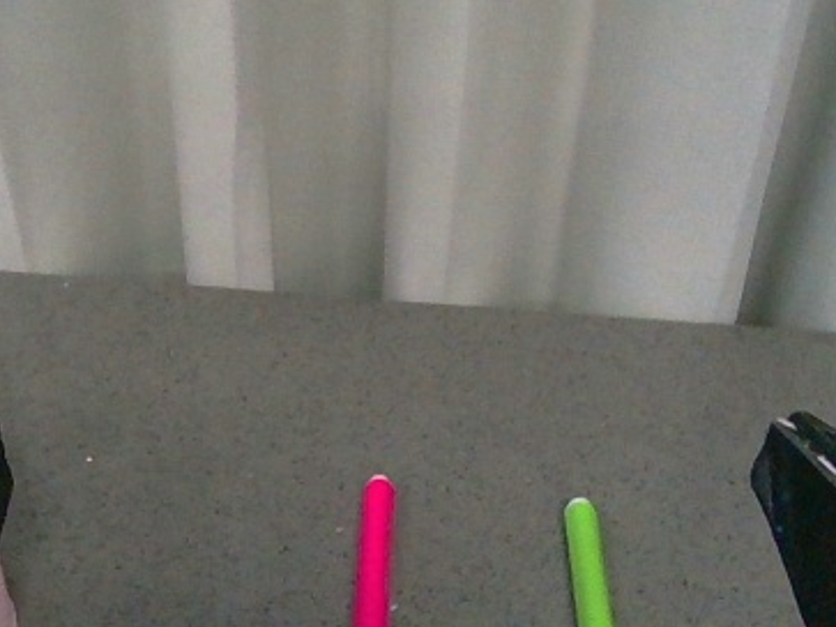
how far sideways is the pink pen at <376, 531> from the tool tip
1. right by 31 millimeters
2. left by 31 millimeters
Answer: 1
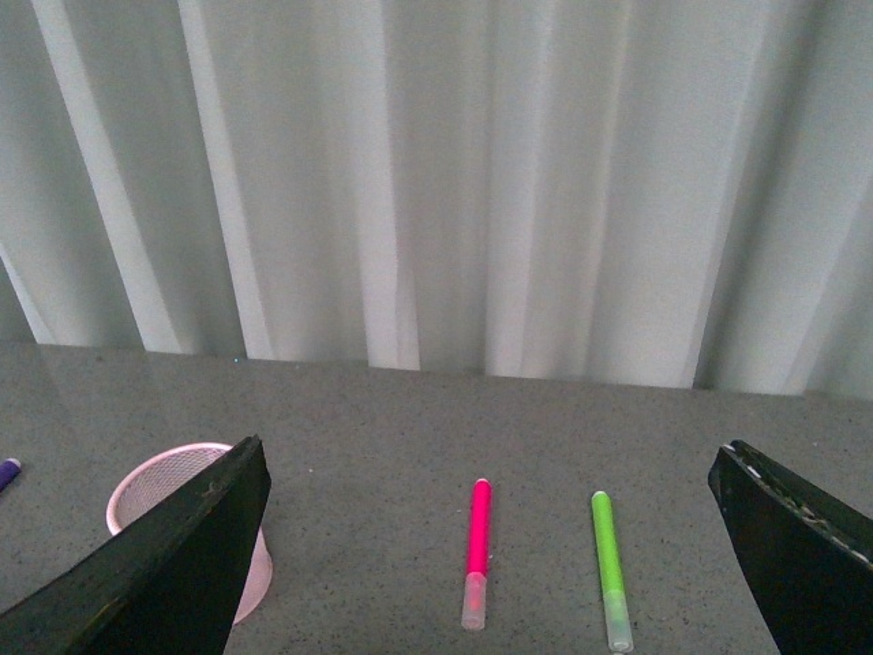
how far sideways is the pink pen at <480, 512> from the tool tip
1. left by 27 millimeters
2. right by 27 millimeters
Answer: 2
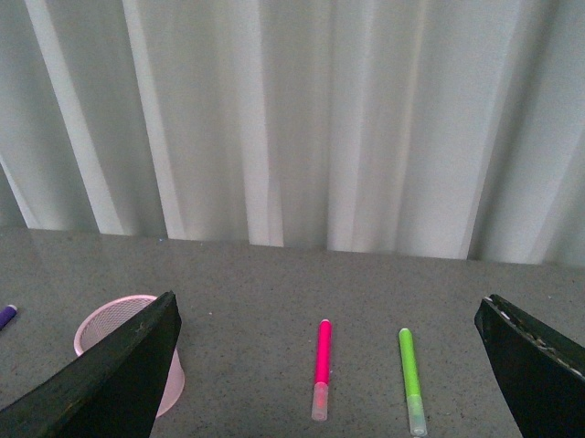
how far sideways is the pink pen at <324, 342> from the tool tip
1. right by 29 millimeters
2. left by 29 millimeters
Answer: 1
